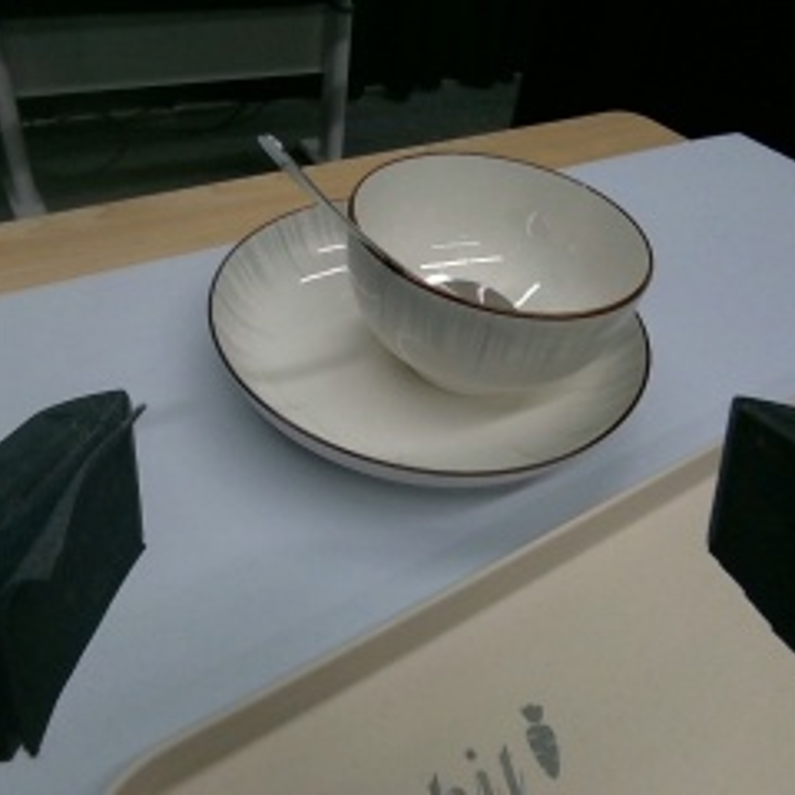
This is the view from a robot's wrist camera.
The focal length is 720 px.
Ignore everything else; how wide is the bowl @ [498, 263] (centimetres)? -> approx. 10.9 centimetres
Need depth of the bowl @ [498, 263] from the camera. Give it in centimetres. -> approx. 31.7 centimetres
